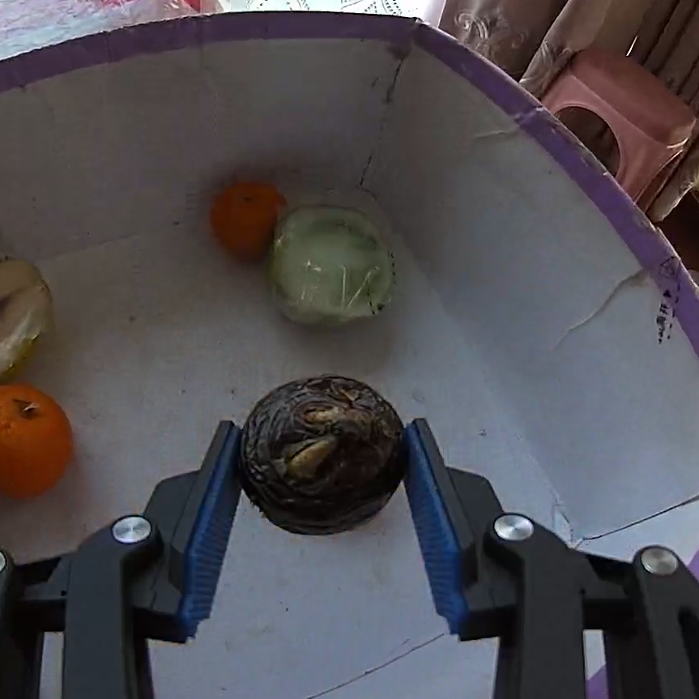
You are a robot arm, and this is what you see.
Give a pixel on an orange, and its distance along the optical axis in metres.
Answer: x=20, y=441, 0.152 m
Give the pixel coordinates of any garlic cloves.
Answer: I can't spot any garlic cloves.
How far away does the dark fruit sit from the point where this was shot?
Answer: 0.104 m
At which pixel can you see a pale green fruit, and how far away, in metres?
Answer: x=332, y=266, 0.220 m
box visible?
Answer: yes
